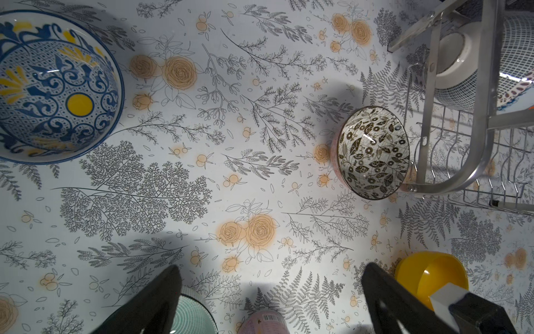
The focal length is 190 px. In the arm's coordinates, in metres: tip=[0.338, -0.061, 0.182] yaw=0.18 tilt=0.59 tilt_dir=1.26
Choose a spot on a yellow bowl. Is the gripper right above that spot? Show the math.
Yellow bowl: at (423, 270)
Spot straight below the gripper: (232, 211)
Error right in the image ≈ 0.275 m
Error up in the image ≈ -0.090 m
Image right, in the arm's axes = (cos(yaw), sin(yaw)) = (cos(0.18), sin(0.18)) = (0.984, 0.179)
Image up, in the arm's axes = (-sin(yaw), cos(yaw)) = (-0.179, 0.984)
Move = error right * image right + error up * image up = 0.275 * (0.984, 0.179) + (-0.090) * (-0.179, 0.984) = (0.287, -0.039) m
New position = tip + move = (0.338, -0.061) + (0.287, -0.039) = (0.625, -0.100) m
Length of the move = sqrt(0.287^2 + (-0.039)^2) = 0.290 m
Lined up (within 0.02 m)? 0.290 >= 0.02, so no
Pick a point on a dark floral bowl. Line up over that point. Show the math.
Dark floral bowl: at (370, 152)
Spot straight below the gripper: (232, 211)
Error right in the image ≈ 0.212 m
Error up in the image ≈ 0.078 m
Image right, in the arm's axes = (cos(yaw), sin(yaw)) = (cos(0.18), sin(0.18)) = (0.984, 0.179)
Image up, in the arm's axes = (-sin(yaw), cos(yaw)) = (-0.179, 0.984)
Move = error right * image right + error up * image up = 0.212 * (0.984, 0.179) + 0.078 * (-0.179, 0.984) = (0.195, 0.115) m
New position = tip + move = (0.338, -0.061) + (0.195, 0.115) = (0.533, 0.054) m
Length of the move = sqrt(0.195^2 + 0.115^2) = 0.226 m
Lined up before the move (within 0.02 m)? 0.226 >= 0.02, so no
